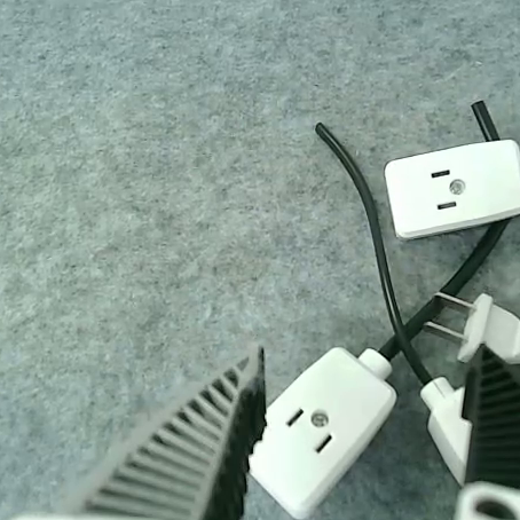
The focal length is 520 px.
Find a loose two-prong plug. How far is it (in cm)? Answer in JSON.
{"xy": [494, 332], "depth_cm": 17.8}
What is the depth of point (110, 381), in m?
0.20
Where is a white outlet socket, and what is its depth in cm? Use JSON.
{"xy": [322, 431], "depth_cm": 16.0}
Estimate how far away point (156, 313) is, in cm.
20.8
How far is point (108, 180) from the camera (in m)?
0.24
